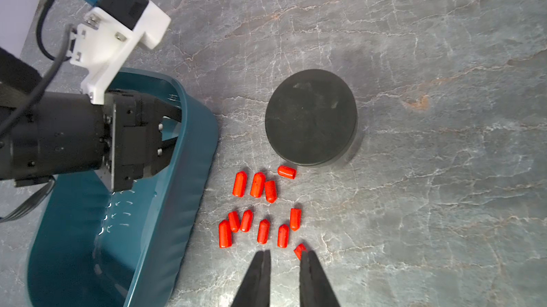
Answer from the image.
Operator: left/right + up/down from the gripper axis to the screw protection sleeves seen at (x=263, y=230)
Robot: Left by 1.9 centimeters, down by 8.4 centimeters.
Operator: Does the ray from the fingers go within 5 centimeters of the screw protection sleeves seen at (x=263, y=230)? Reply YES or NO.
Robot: NO.
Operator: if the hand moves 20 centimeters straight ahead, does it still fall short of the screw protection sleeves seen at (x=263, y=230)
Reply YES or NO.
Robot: NO.
